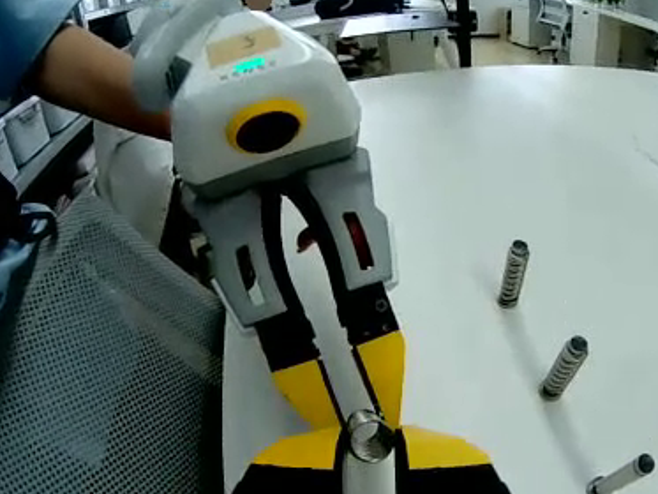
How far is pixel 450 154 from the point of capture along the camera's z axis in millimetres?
443

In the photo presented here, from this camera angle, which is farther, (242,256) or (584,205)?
(584,205)

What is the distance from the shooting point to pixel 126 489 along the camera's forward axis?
0.167m

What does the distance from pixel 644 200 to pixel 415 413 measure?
1.199 ft

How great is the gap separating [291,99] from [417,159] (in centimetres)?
35.9

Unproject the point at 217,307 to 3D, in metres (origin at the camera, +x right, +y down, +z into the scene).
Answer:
(-0.100, 0.053, 0.320)

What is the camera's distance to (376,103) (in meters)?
0.614

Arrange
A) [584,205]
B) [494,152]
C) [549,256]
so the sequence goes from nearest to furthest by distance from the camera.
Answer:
[549,256]
[584,205]
[494,152]

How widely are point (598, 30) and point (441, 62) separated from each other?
1.623 metres

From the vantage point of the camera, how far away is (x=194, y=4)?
11.3 cm

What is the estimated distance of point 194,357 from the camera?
28.0 cm

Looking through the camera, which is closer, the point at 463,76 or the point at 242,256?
the point at 242,256

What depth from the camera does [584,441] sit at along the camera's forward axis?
0.168m

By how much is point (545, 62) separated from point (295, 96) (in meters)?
4.195

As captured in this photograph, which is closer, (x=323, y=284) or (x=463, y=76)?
(x=323, y=284)

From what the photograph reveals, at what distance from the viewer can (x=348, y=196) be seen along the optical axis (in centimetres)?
16.5

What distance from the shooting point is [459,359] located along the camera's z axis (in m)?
0.237

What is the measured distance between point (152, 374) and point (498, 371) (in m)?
0.244

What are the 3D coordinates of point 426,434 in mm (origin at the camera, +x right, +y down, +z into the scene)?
(27, 55, 97)

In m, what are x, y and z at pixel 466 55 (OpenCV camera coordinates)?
(0.362, -0.530, 0.874)

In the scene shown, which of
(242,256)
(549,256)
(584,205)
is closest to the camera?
(242,256)

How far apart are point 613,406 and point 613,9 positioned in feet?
13.794

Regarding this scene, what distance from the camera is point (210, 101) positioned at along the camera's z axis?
0.107 metres
